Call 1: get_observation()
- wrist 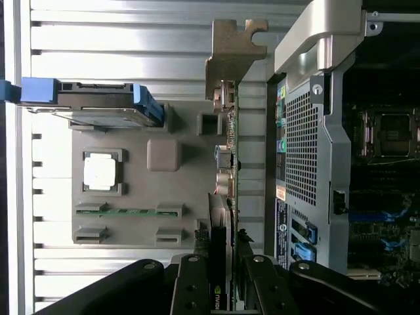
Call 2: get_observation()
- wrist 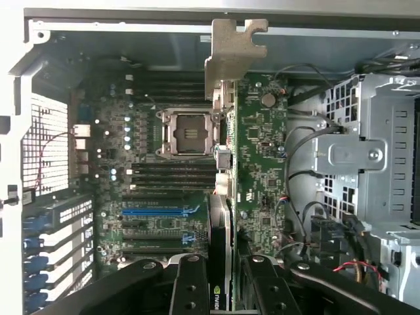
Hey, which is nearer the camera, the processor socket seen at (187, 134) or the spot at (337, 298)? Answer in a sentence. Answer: The spot at (337, 298) is closest.
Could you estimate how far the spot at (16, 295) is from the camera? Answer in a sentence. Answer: It's about 23.5 cm away.
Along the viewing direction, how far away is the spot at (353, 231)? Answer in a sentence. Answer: Its depth is about 30.5 cm.
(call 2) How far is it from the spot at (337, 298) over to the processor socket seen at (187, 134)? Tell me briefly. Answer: Estimated: 31.7 cm.
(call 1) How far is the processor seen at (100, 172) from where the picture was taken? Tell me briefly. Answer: Estimated at 35.0 cm.
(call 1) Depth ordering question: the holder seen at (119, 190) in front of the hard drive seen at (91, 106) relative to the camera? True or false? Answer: false
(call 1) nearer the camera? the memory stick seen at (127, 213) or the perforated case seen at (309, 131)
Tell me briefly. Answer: The perforated case, by the look of it.
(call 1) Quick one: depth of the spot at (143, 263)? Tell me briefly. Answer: Roughly 10.1 cm from the viewpoint.
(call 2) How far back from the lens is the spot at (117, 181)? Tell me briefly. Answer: Roughly 38.3 cm.
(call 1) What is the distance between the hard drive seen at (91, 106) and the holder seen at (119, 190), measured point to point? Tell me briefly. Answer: Looks like 16.5 cm.
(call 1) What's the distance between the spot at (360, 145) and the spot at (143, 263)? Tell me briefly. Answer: Close to 36.0 cm.
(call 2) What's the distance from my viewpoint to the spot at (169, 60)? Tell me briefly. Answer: Maybe 34.6 cm.
